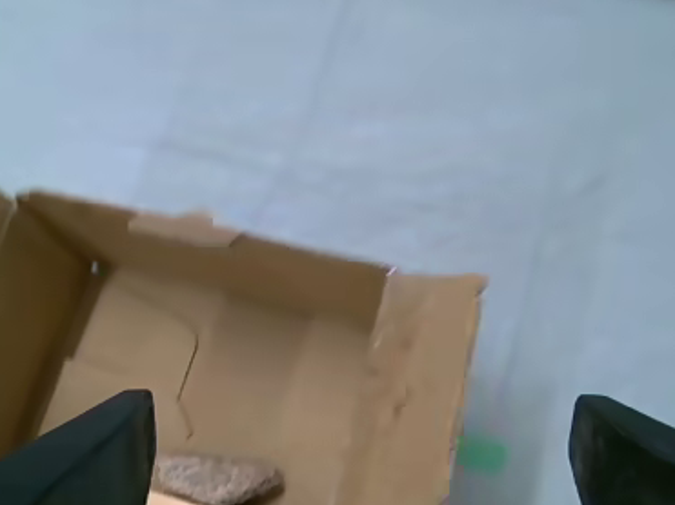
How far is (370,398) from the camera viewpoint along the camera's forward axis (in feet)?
1.028

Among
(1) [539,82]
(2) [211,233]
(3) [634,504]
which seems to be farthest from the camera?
(1) [539,82]

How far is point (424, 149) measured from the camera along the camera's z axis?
508mm

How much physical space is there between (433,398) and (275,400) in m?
0.174

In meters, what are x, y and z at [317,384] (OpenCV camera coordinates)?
(-0.013, 0.082, 0.431)

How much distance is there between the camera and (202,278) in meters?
0.451

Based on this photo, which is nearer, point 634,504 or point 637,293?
point 634,504

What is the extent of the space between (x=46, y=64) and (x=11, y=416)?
310mm

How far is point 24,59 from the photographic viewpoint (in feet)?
1.930

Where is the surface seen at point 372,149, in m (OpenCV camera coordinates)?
(0.024, -0.074, 0.512)

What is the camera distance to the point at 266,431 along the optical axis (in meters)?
0.423

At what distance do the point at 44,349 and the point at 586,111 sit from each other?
1.329ft

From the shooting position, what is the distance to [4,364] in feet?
1.333

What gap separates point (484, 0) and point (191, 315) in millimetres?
332

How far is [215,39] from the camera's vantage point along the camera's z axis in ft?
1.880

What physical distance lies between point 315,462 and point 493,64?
0.318m

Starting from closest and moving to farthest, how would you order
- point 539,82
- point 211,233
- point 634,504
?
point 634,504
point 211,233
point 539,82

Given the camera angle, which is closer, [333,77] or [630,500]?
[630,500]

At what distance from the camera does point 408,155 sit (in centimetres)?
50.7

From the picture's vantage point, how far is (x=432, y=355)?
0.953 ft

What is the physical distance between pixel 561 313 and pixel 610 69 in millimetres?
194

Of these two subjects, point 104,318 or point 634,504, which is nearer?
point 634,504

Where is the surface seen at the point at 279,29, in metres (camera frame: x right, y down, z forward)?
(-0.047, -0.178, 0.570)
